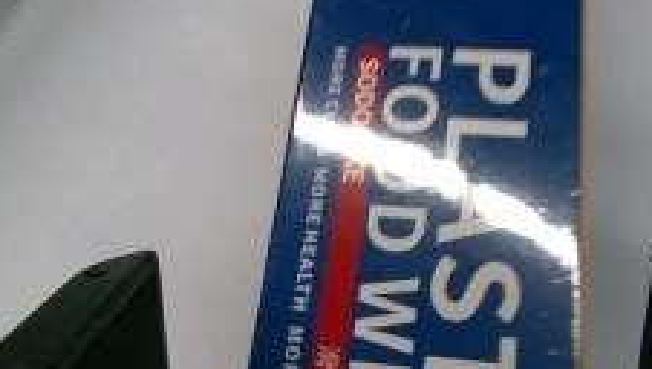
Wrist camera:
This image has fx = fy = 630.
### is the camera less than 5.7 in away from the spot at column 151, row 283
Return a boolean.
true

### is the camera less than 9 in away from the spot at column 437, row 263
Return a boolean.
true

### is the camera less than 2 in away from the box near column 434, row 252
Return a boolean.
false

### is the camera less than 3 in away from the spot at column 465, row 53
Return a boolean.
false

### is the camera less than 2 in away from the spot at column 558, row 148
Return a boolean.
false

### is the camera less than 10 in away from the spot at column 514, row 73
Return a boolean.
true

